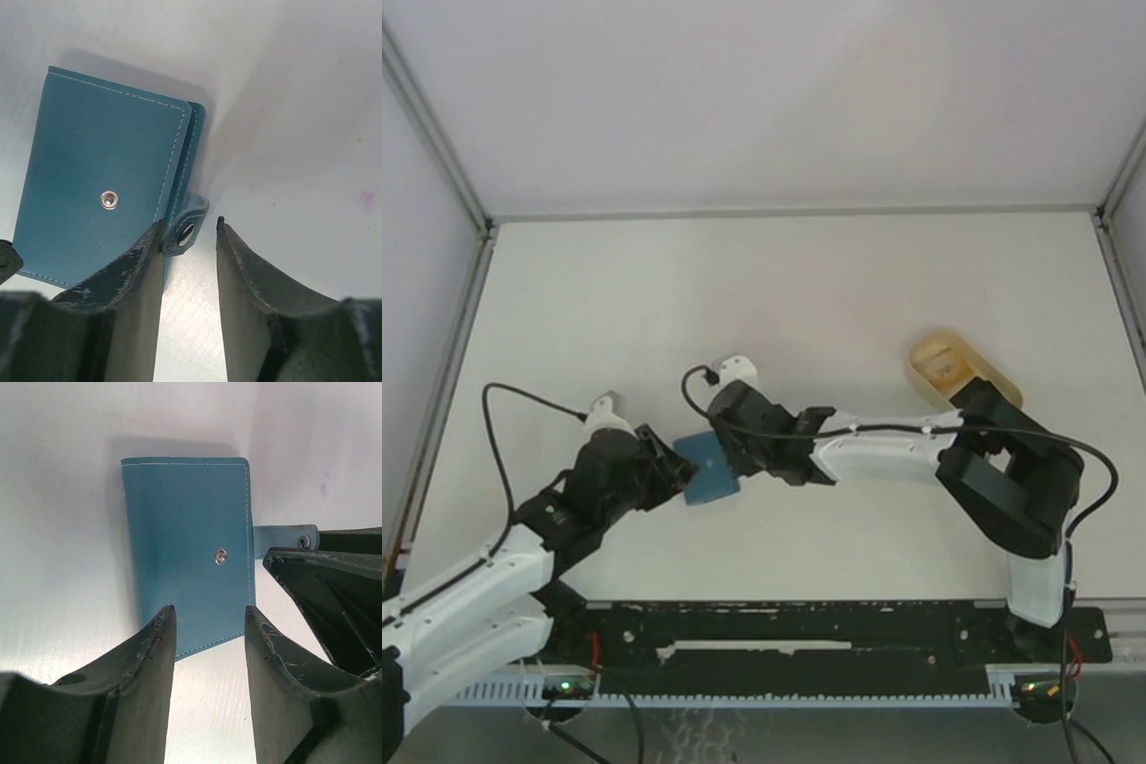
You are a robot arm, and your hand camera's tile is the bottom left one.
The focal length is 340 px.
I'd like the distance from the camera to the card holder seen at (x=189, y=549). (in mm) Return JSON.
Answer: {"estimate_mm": 182}
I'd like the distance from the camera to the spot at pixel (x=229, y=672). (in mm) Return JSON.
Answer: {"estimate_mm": 226}
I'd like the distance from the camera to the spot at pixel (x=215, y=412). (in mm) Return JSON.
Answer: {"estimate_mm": 195}
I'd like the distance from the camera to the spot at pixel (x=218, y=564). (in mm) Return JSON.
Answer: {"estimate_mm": 193}
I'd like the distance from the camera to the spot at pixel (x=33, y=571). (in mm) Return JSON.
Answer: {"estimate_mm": 154}
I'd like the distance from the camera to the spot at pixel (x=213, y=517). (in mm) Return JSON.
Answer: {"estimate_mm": 187}
